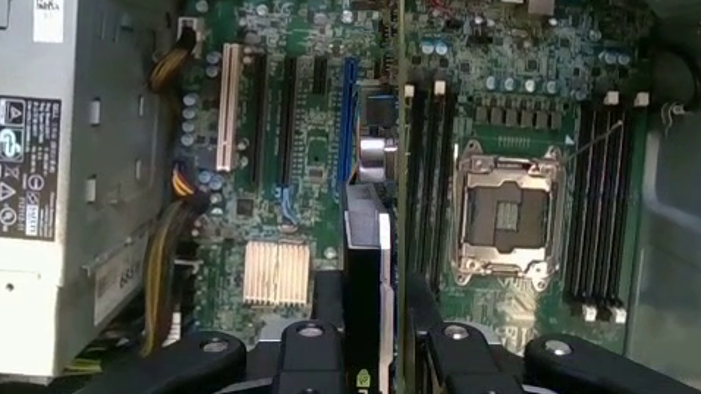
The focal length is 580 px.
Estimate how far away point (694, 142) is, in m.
0.353
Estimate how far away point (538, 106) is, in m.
0.395
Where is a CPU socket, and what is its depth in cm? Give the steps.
Location: (509, 211)
Edges: (503, 274), (510, 157)
Apparent size = sqrt((510 - 503)^2 + (274 - 157)^2) = 117 px
Physical size ≈ 8.2 cm
Distance = focal length * physical size / apparent size = 580 * 8.2 / 117 = 40.6 cm
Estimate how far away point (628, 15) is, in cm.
39.3
